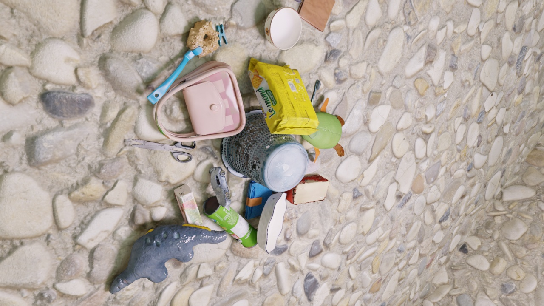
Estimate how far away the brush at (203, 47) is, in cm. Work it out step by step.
Edge pixels: (147, 97), (224, 31)
Physical span across the view ≈ 24.9 cm
Span in pixels = √((224 − 147)² + (97 − 31)²) = 101 px
Focal length ≈ 390 px
Distance from the camera = focal length × physical span ÷ span in pixels = 390 × 24.9 ÷ 101 = 96.1 cm
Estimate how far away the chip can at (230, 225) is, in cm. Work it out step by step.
Edge pixels: (204, 201), (257, 243)
Physical span across the view ≈ 21.2 cm
Span in pixels = √((257 − 204)² + (243 − 201)²) = 68 px
Distance from the camera = focal length × physical span ÷ span in pixels = 390 × 21.2 ÷ 68 = 121.6 cm
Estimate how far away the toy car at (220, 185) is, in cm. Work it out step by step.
Edge pixels: (216, 166), (226, 208)
Physical span across the view ≈ 12.4 cm
Span in pixels = √((226 − 216)² + (208 − 166)²) = 43 px
Distance from the camera = focal length × physical span ÷ span in pixels = 390 × 12.4 ÷ 43 = 112.5 cm
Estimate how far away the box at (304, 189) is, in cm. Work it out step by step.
Edge pixels: (285, 192), (328, 185)
Physical span across the view ≈ 15.5 cm
Span in pixels = √((328 − 285)² + (192 − 185)²) = 44 px
Distance from the camera = focal length × physical span ÷ span in pixels = 390 × 15.5 ÷ 44 = 137.4 cm
